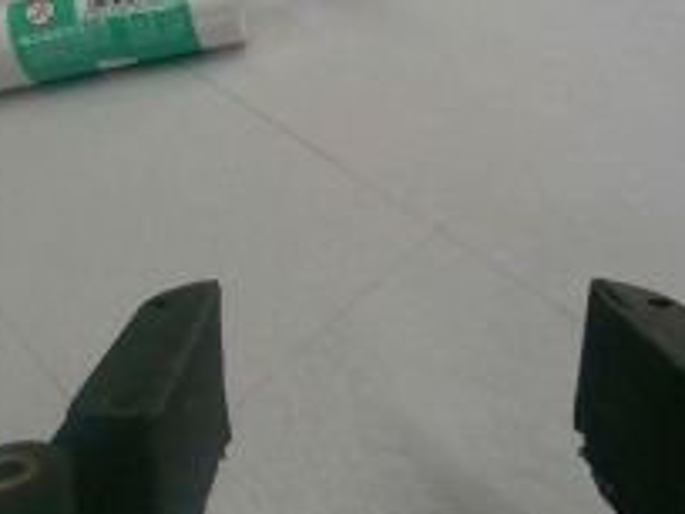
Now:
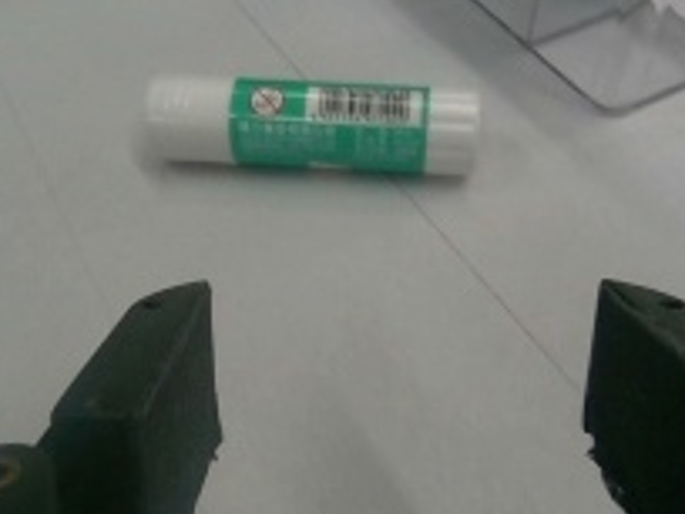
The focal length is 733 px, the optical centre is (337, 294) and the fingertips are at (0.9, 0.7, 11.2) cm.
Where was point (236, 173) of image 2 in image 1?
[36, 91]
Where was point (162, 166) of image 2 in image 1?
out of view
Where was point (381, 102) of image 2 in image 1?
out of view
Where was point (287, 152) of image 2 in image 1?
[72, 56]
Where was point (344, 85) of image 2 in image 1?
out of view
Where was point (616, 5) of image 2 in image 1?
out of view
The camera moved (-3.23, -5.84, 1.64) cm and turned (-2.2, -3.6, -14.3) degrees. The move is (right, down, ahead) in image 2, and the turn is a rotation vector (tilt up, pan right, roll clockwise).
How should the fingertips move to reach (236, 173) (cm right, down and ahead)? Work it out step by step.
In image 1: (36, 91)
Lens distortion: small
With the camera's turn undone = (36, 91) rotated by (2.2, 3.6, 14.3) degrees = (146, 3)
Disparity in y = 3 − 173 = -170 px
Pixels from centre = 3 − 294 = -291 px
Depth = (focal length × move down − pixels from centre × move ahead) ÷ disparity = (733 × (-5.84) − (-291) × 1.64) ÷ (-170) = (-4280.72 − (-477.24)) ÷ (-170) = -3803.48 ÷ (-170) = 22.4 cm
Right of the camera = (x − centre x) × depth ÷ focal length = (236 − 337) × 22.4 ÷ 733 = -3.1 cm
Down from the camera = (y − centre y) × depth ÷ focal length = (173 − 294) × 22.4 ÷ 733 = -3.7 cm
Offset = (right, down, depth) − fingertips = (-3.1, -3.7, 22.4) − (0.9, 0.7, 11.2) = (-4.0, -4.4, 11.2) cm
Would closing now pinch that exact spot? no
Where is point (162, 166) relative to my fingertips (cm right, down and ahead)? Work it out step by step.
In image 1: out of view, so can't triangulate
Depth by eye ≈ 23.0 cm
Right of the camera = (x − centre x) × depth ÷ focal length = (162 − 337) × 23.0 ÷ 733 = -5.5 cm
Down from the camera = (y − centre y) × depth ÷ focal length = (166 − 294) × 23.0 ÷ 733 = -4.0 cm
Offset = (right, down, depth) − fingertips = (-5.5, -4.0, 23.0) − (0.9, 0.7, 11.2) = (-6.4, -4.7, 11.8) cm
Would closing now pinch that exact spot? no
